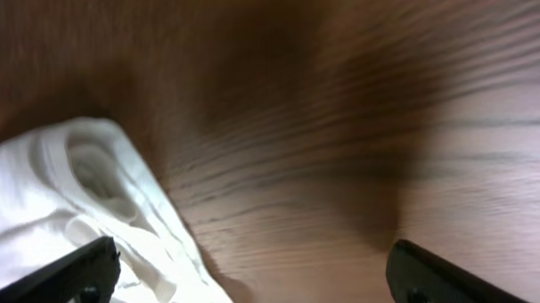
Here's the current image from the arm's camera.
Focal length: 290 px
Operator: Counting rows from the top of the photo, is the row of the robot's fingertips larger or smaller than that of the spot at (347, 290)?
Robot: smaller
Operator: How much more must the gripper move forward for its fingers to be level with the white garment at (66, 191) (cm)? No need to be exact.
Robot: 3 centimeters
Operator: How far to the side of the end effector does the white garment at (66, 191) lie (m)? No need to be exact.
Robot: 0.08 meters left
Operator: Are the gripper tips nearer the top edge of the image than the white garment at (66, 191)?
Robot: no
